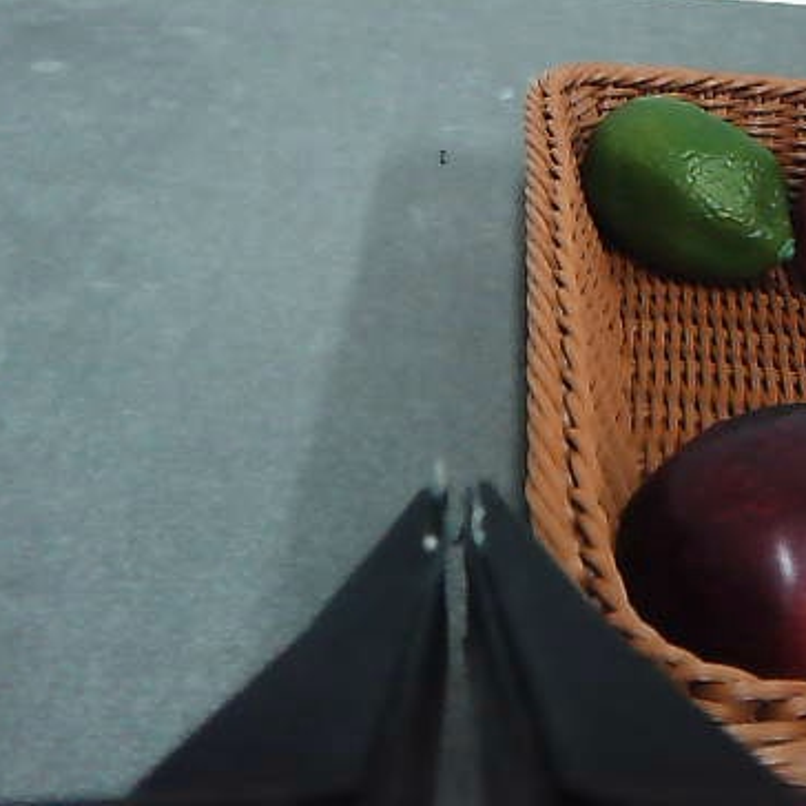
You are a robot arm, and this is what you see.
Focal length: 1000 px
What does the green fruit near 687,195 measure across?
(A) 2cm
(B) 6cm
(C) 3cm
B
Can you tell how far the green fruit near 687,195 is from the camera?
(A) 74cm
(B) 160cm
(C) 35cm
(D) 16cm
C
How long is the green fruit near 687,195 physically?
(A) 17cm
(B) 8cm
B
